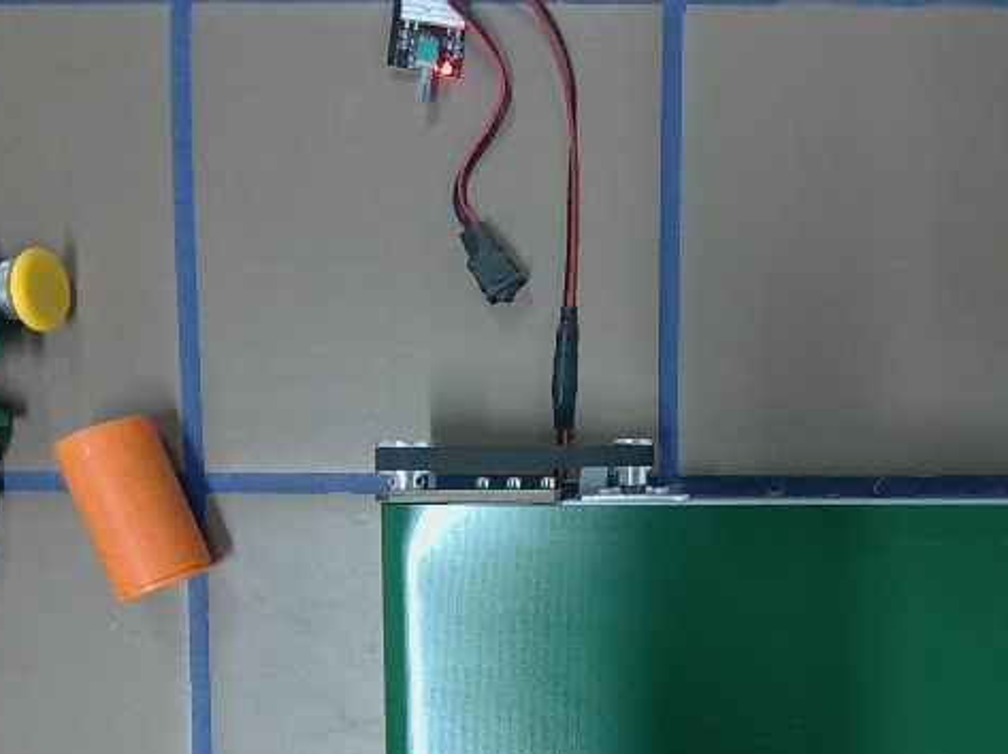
Suppose the yellow-capped button at (37,277) gets flicked horizontally so it crosses the whole picture before leaving. Does it go right or left? Format: JSON
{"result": "right"}
Which image half, left or right, should the arm drop a lid in so it shares a side with the yellow-capped button at (37,277)? Format: JSON
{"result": "left"}
